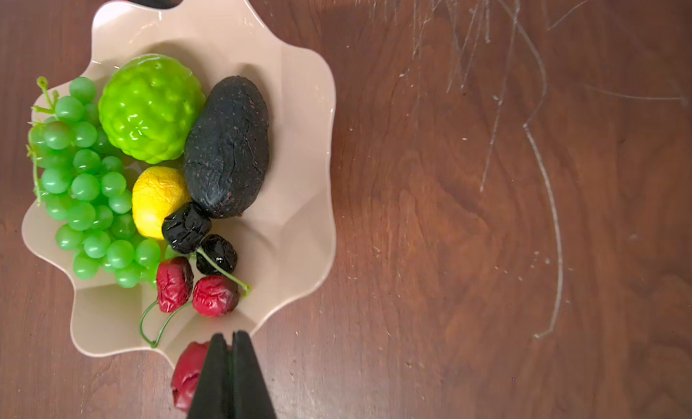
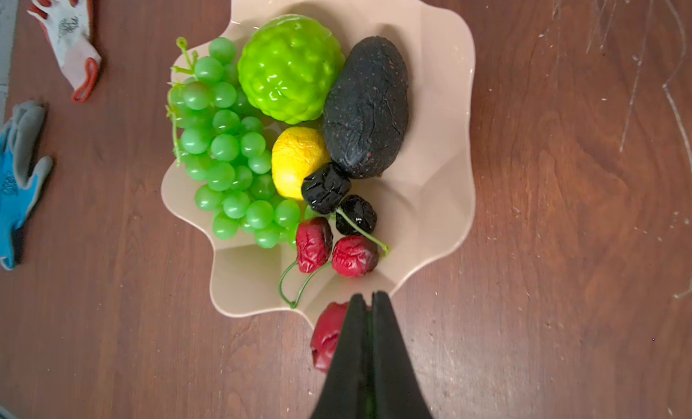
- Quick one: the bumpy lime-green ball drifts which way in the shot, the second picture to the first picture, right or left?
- left
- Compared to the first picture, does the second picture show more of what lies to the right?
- no
